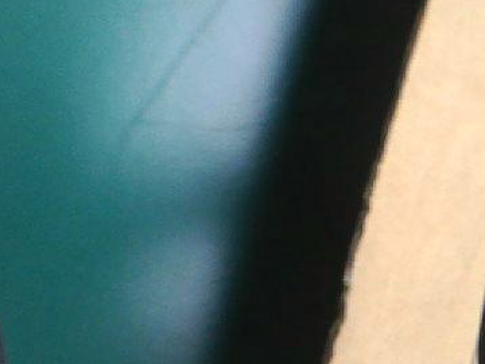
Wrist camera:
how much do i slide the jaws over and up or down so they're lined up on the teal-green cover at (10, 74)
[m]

Left by 0.06 m, up by 0.03 m

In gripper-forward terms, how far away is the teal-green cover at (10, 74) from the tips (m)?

Approximately 0.08 m

